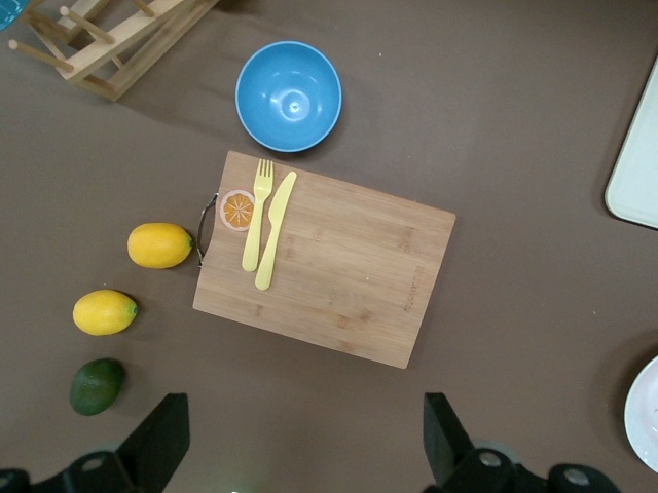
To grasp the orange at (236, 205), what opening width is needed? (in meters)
approx. 0.049 m
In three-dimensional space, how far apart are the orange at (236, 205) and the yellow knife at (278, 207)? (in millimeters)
approx. 58 mm
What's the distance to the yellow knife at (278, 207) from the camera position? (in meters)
approx. 0.558 m
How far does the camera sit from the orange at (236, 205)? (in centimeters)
approx. 56.1 cm
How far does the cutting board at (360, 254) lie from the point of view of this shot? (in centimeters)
approx. 56.5 cm
